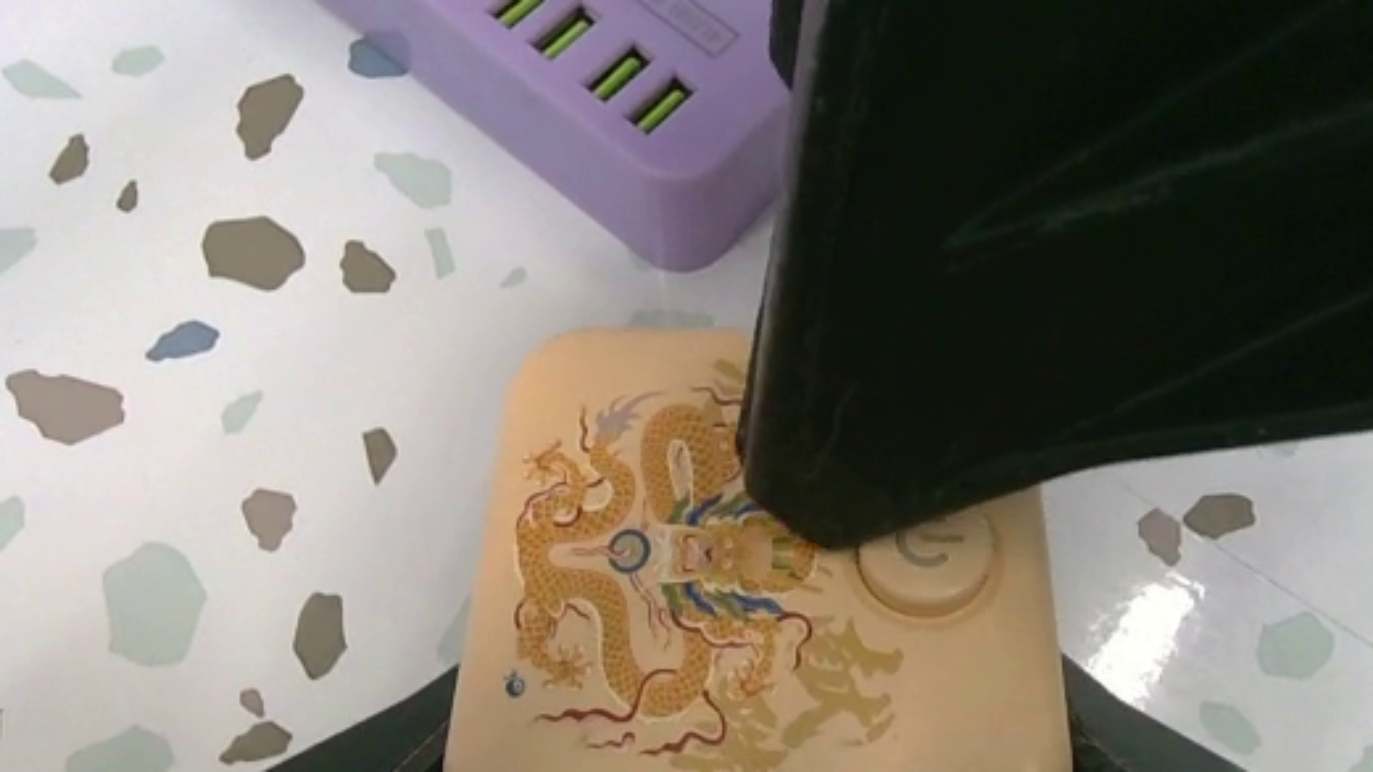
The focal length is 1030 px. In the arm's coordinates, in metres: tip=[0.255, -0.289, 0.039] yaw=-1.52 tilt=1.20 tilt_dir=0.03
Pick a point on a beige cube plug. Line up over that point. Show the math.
Beige cube plug: at (723, 720)
Going straight down, the gripper lands at: (779, 636)
Error right in the image ≈ -0.005 m
Error up in the image ≈ -0.018 m
Image right, in the arm's axes = (cos(yaw), sin(yaw)) = (cos(-1.52), sin(-1.52)) = (0.051, -0.999)
Image up, in the arm's axes = (-sin(yaw), cos(yaw)) = (0.999, 0.051)
Move = error right × image right + error up × image up = -0.005 × (0.051, -0.999) + (-0.018) × (0.999, 0.051) = (-0.018, 0.004) m
Goal = tip + move = (0.255, -0.289) + (-0.018, 0.004) = (0.237, -0.285) m
Distance to move = √((-0.018)² + 0.004²) = 0.018 m
Already lined up (within 0.02 m)? 0.018 < 0.02, so yes
